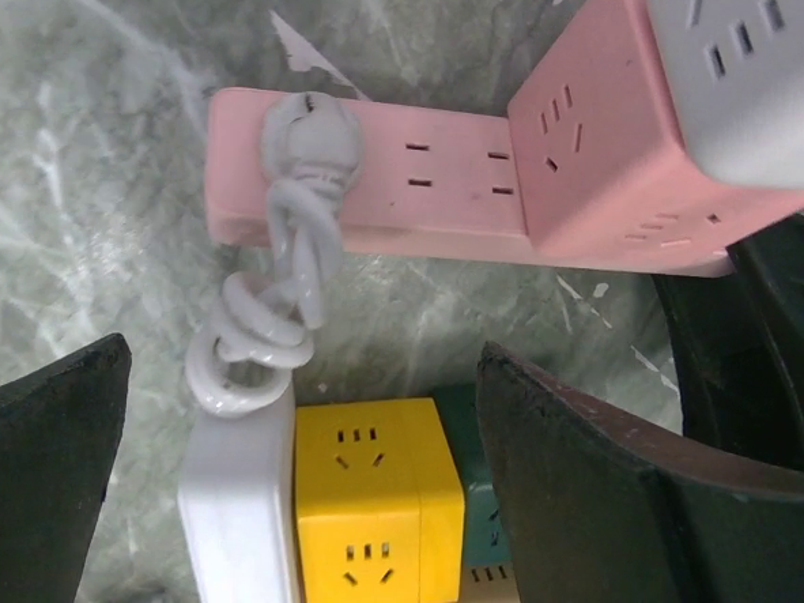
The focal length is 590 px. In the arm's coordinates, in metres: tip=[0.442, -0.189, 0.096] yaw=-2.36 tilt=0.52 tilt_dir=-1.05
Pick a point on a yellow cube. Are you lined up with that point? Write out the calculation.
Yellow cube: pixel (377, 481)
Going straight down, the gripper lands at: (297, 326)
Offset right in the picture ≈ 0.031 m
Offset up in the picture ≈ -0.077 m
Picture right, in the arm's axes = (cos(yaw), sin(yaw)) = (cos(-2.36), sin(-2.36)) = (-0.710, -0.704)
Picture up, in the arm's axes = (-sin(yaw), cos(yaw)) = (0.704, -0.710)
Move = offset right × picture right + offset up × picture up = 0.031 × (-0.710, -0.704) + (-0.077) × (0.704, -0.710) = (-0.076, 0.033) m
Goal = tip + move = (0.442, -0.189) + (-0.076, 0.033) = (0.366, -0.156) m
Length of the move = √((-0.076)² + 0.033²) = 0.083 m
Lined up (within 0.02 m)? 0.083 ≥ 0.02, so no
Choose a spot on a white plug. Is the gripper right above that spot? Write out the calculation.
White plug: pixel (778, 21)
Going straight down, the gripper lands at: (297, 326)
Offset right in the picture ≈ 0.085 m
Offset up in the picture ≈ 0.077 m
Picture right, in the arm's axes = (cos(yaw), sin(yaw)) = (cos(-2.36), sin(-2.36)) = (-0.710, -0.704)
Picture up, in the arm's axes = (-sin(yaw), cos(yaw)) = (0.704, -0.710)
Move = offset right × picture right + offset up × picture up = 0.085 × (-0.710, -0.704) + 0.077 × (0.704, -0.710) = (-0.006, -0.115) m
Goal = tip + move = (0.442, -0.189) + (-0.006, -0.115) = (0.436, -0.304) m
Length of the move = √((-0.006)² + (-0.115)²) = 0.115 m
Lined up (within 0.02 m)? 0.115 ≥ 0.02, so no
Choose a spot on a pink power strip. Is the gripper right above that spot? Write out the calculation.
Pink power strip: pixel (562, 184)
Going straight down, the gripper lands at: (297, 326)
Offset right in the picture ≈ 0.074 m
Offset up in the picture ≈ 0.036 m
Picture right, in the arm's axes = (cos(yaw), sin(yaw)) = (cos(-2.36), sin(-2.36)) = (-0.710, -0.704)
Picture up, in the arm's axes = (-sin(yaw), cos(yaw)) = (0.704, -0.710)
Move = offset right × picture right + offset up × picture up = 0.074 × (-0.710, -0.704) + 0.036 × (0.704, -0.710) = (-0.027, -0.078) m
Goal = tip + move = (0.442, -0.189) + (-0.027, -0.078) = (0.415, -0.267) m
Length of the move = √((-0.027)² + (-0.078)²) = 0.083 m
Lined up (within 0.02 m)? 0.083 ≥ 0.02, so no
